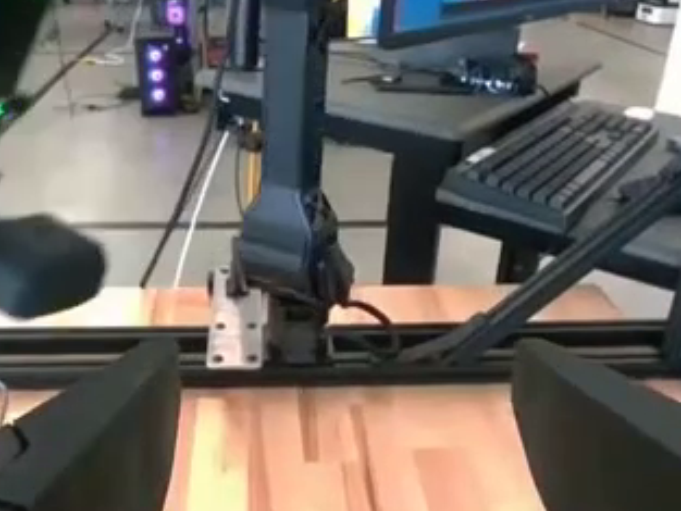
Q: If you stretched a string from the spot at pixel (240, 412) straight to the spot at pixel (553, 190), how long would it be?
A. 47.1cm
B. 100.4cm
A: A.
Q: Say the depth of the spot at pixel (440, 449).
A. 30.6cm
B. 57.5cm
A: B.
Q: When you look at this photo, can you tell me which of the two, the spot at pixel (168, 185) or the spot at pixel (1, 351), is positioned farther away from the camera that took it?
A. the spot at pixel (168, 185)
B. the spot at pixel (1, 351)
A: A.
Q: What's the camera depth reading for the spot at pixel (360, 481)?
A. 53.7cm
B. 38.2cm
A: A.
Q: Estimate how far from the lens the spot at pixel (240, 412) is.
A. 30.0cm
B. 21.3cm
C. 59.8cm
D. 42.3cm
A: C.
